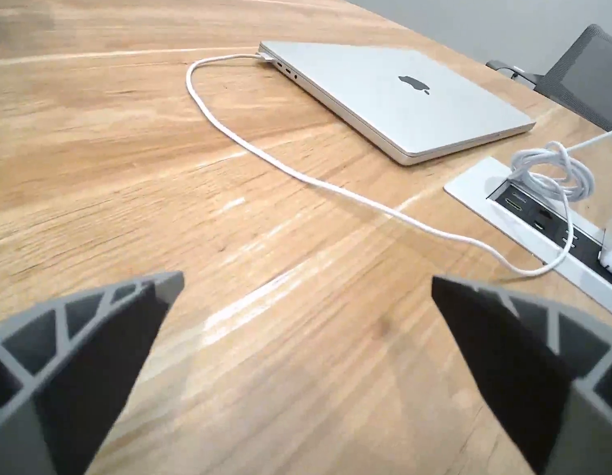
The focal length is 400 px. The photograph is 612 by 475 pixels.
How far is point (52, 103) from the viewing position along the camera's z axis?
24.0 centimetres

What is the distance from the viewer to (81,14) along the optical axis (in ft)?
1.195

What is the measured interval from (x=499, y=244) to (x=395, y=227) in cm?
8.2

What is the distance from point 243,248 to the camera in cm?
20.3

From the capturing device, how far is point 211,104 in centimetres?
30.1

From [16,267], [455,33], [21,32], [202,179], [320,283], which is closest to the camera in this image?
[16,267]

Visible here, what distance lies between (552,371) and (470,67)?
77.7cm

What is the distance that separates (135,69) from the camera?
1.010 ft

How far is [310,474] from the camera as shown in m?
0.138

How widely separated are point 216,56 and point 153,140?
0.155 meters

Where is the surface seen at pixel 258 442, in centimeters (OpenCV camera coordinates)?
(-1.6, 7.1, 14.0)

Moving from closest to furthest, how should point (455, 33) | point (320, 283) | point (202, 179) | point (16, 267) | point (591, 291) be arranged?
point (16, 267)
point (320, 283)
point (202, 179)
point (591, 291)
point (455, 33)

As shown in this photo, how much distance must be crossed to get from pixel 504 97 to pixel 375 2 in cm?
238.1

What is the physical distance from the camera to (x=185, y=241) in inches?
7.67

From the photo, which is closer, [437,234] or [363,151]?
[437,234]

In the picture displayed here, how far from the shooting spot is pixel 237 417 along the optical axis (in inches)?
5.69

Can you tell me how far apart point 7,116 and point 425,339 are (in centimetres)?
27.2

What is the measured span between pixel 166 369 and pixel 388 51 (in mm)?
518

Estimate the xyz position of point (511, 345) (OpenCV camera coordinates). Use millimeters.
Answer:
(42, 23, 81)

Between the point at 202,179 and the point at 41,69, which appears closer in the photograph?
the point at 202,179

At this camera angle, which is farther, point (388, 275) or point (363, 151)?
point (363, 151)

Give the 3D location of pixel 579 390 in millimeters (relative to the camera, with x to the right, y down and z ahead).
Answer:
(45, 26, 63)

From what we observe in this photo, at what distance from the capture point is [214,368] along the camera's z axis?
155mm
